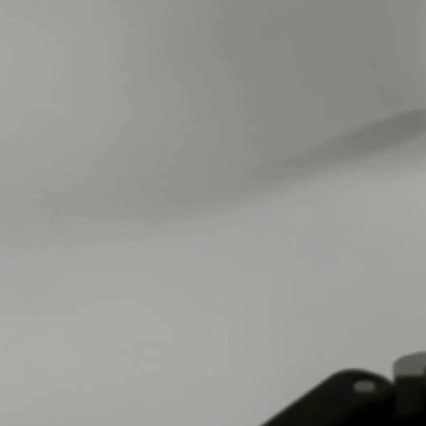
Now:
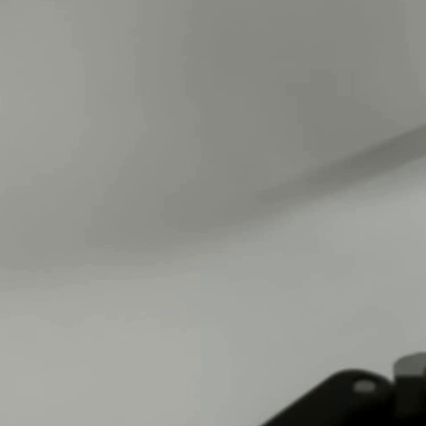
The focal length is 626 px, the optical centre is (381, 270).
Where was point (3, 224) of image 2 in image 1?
[113, 163]
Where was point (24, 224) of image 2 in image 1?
[132, 164]
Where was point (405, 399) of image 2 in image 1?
on the gripper
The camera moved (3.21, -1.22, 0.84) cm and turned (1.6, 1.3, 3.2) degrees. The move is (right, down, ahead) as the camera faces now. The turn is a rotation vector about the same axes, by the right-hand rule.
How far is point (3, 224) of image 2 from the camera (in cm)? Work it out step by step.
Same point in image 1: (113, 163)
Lens distortion: small
Without the rotation = (113, 163) rotated by (-1.6, -1.3, -3.2) degrees = (92, 195)
Shift in x = 92 - 3 = 89 px
Pixels from centre = 92 - 381 = -289 px
Depth = (focal length * move right - pixels from centre * move ahead) / shift = (626 * 3.21 - (-289) * 0.84) / 89 = (2009.46 - (-242.76)) / 89 = 2252.22 / 89 = 25.3 cm
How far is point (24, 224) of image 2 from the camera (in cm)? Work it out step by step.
Same point in image 1: (132, 164)
Lens distortion: small
Without the rotation = (132, 164) rotated by (-1.6, -1.3, -3.2) degrees = (111, 195)
Shift in x = 111 - 24 = 87 px
Pixels from centre = 111 - 381 = -270 px
Depth = (focal length * move right - pixels from centre * move ahead) / shift = (626 * 3.21 - (-270) * 0.84) / 87 = (2009.46 - (-226.8)) / 87 = 2236.26 / 87 = 25.7 cm
